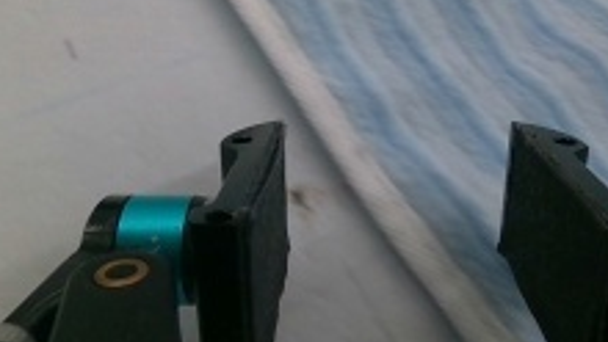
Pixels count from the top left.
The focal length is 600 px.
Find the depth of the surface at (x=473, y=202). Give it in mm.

Somewhere near 122 mm.

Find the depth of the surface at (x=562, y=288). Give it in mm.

Somewhere near 78 mm.

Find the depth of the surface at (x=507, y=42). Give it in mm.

Somewhere near 147 mm.

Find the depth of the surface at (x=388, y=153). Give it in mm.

Somewhere near 125 mm.

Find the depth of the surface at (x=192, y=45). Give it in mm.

Somewhere near 131 mm.

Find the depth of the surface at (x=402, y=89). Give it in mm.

Somewhere near 134 mm.

